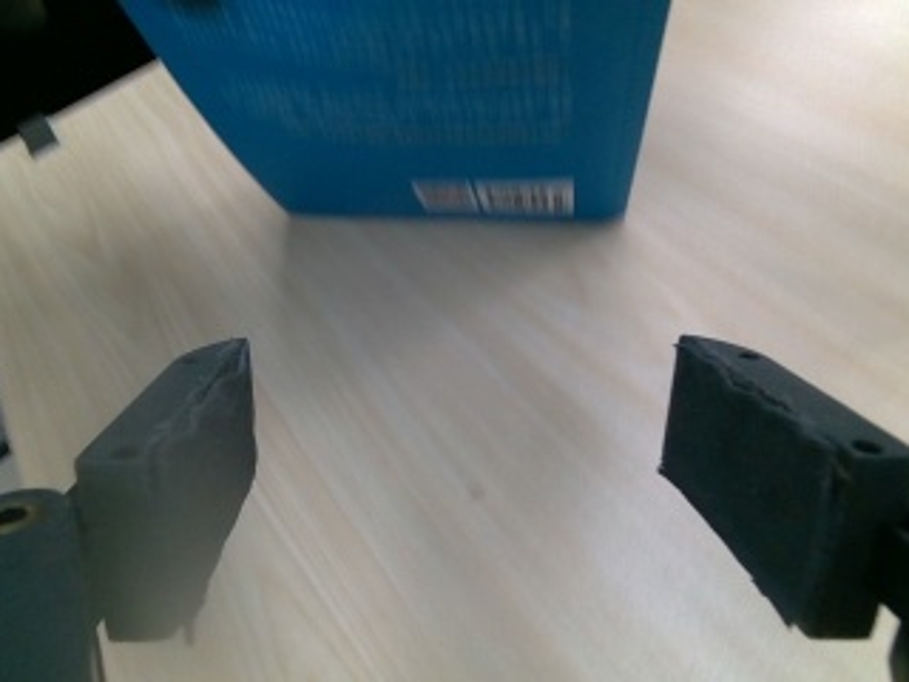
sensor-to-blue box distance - 9.0 in
